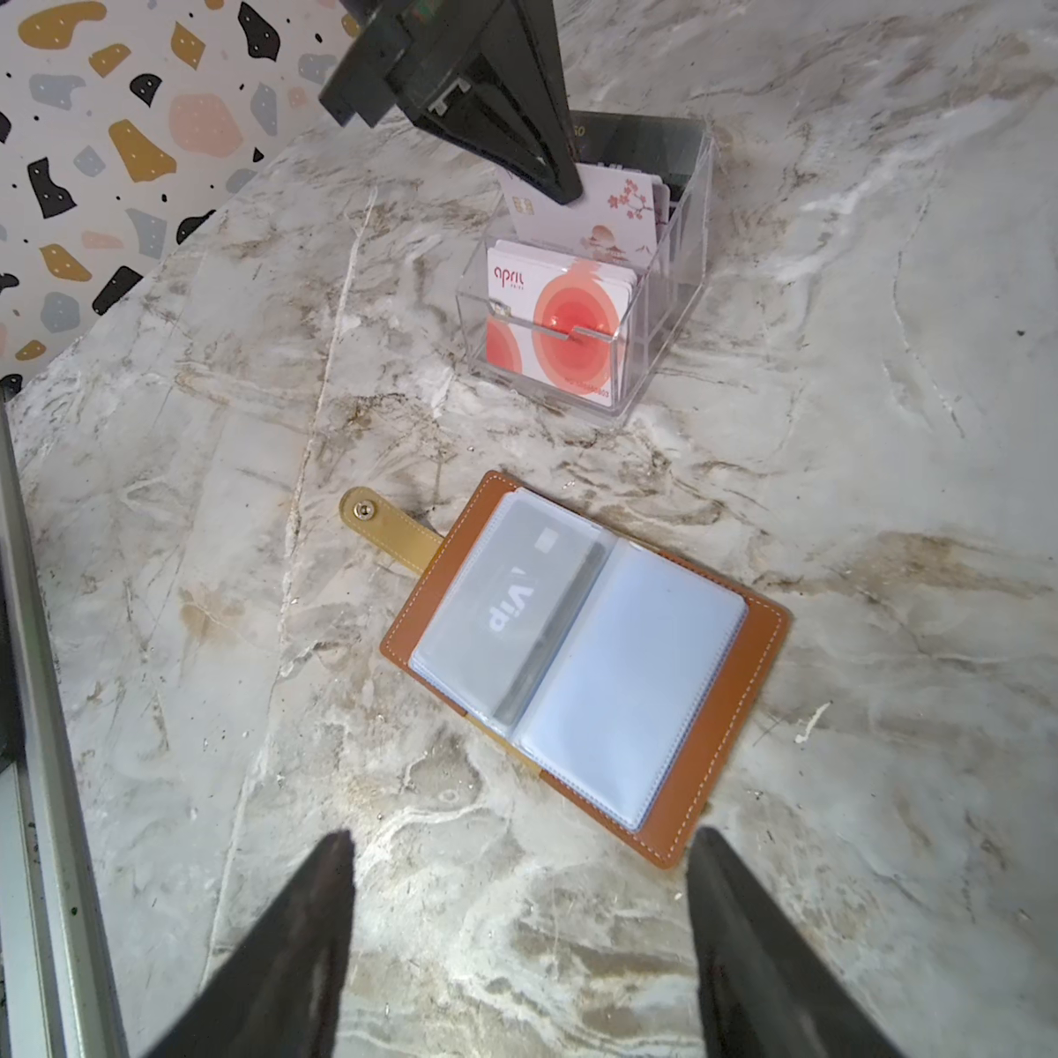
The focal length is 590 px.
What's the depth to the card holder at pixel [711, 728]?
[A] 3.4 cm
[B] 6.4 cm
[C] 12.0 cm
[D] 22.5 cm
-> D
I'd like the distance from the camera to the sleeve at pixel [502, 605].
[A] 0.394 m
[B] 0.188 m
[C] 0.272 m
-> C
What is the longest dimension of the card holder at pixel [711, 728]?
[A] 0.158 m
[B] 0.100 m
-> A
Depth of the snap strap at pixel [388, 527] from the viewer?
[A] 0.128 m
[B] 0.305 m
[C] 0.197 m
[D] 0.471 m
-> B
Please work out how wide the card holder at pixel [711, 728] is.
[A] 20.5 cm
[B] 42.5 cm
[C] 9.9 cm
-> C
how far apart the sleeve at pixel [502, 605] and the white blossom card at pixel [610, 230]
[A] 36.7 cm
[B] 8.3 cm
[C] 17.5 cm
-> C
